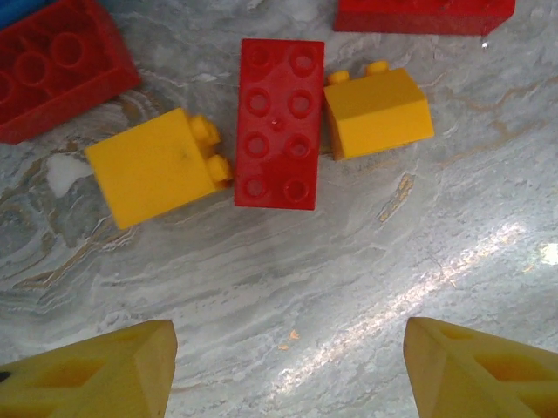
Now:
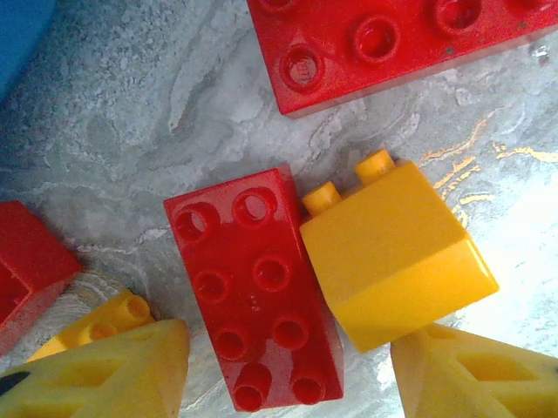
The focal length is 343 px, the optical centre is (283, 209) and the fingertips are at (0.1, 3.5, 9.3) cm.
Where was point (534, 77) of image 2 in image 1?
[478, 57]
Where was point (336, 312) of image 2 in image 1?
[339, 124]
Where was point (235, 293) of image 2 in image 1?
[272, 110]
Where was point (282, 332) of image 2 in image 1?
[293, 145]
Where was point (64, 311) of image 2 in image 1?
[104, 117]
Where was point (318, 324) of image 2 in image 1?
[317, 148]
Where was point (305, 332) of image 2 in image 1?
[308, 148]
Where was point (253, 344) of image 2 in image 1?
[271, 150]
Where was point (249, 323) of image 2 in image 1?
[273, 135]
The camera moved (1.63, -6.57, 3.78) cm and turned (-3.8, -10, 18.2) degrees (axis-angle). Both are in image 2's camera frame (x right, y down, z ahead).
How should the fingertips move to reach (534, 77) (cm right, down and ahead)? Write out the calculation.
Match in image 1: (478, 57)
Lens distortion: small
Corrected for the turn = (478, 57) rotated by (3.8, 10, -18.2) degrees = (502, -63)
Parallax in y = -63 - 77 = -140 px
Pixels from centre = -63 - 209 = -272 px
Depth = (focal length * move down - pixels from centre * move ahead) / parallax = (343 * (-6.57) - (-272) * 3.78) / (-140) = (-2253.51 - (-1028.16)) / (-140) = -1225.35 / (-140) = 8.8 cm
Right of the camera = (x - centre x) * depth / focal length = (534 - 283) * 8.8 / 343 = 6.4 cm
Down from the camera = (y - centre y) * depth / focal length = (77 - 209) * 8.8 / 343 = -3.4 cm
Offset = (right, down, depth) - fingertips = (6.4, -3.4, 8.8) - (0.1, 3.5, 9.3) = (6.3, -6.9, -0.5) cm
Between the fingers? no
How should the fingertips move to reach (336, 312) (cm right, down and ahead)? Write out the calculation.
Match in image 1: (339, 124)
Lens distortion: small
Corrected for the turn = (339, 124) rotated by (3.8, 10, -18.2) degrees = (368, 72)
Parallax in y = 72 - 312 = -240 px
Pixels from centre = 72 - 209 = -137 px
Depth = (focal length * move down - pixels from centre * move ahead) / parallax = (343 * (-6.57) - (-137) * 3.78) / (-240) = (-2253.51 - (-517.86)) / (-240) = -1735.65 / (-240) = 7.2 cm
Right of the camera = (x - centre x) * depth / focal length = (336 - 283) * 7.2 / 343 = 1.1 cm
Down from the camera = (y - centre y) * depth / focal length = (312 - 209) * 7.2 / 343 = 2.2 cm
Offset = (right, down, depth) - fingertips = (1.1, 2.2, 7.2) - (0.1, 3.5, 9.3) = (1.0, -1.3, -2.1) cm
Between the fingers? no
